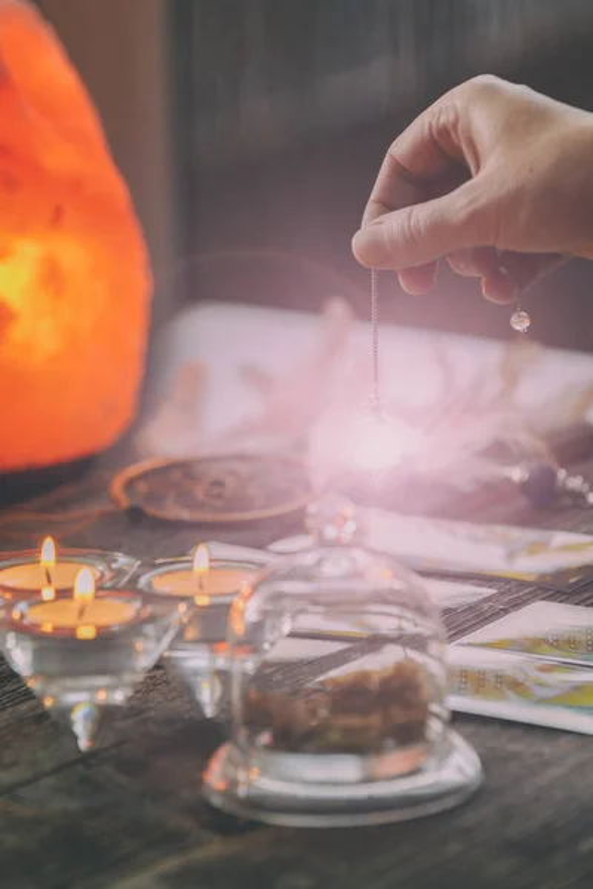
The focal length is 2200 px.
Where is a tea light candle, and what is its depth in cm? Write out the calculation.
Pixel: (82, 611)
Edge pixels: (17, 618), (138, 603)
Size in the image = sqrt((138 - 17)**2 + (618 - 603)**2) = 122 px
True size ~ 3.9 cm
Depth = focal length * true size / size in the image = 2200 * 3.9 / 122 = 70.3 cm
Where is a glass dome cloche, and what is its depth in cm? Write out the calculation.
Pixel: (337, 691)
Edge pixels: (328, 498), (343, 824)
Size in the image = sqrt((343 - 328)**2 + (824 - 498)**2) = 326 px
True size ~ 9.8 cm
Depth = focal length * true size / size in the image = 2200 * 9.8 / 326 = 66.1 cm
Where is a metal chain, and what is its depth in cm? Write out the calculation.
Pixel: (375, 337)
Edge pixels: (374, 271), (375, 406)
Size in the image = sqrt((375 - 374)**2 + (406 - 271)**2) = 135 px
True size ~ 5.0 cm
Depth = focal length * true size / size in the image = 2200 * 5.0 / 135 = 81.5 cm
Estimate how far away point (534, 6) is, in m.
1.31
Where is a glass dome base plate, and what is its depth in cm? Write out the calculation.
Pixel: (343, 797)
Edge pixels: (206, 797), (479, 783)
Size in the image = sqrt((479 - 206)**2 + (797 - 783)**2) = 273 px
True size ~ 8.0 cm
Depth = focal length * true size / size in the image = 2200 * 8.0 / 273 = 64.5 cm
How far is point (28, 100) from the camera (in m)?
1.00
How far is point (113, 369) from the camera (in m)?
1.04
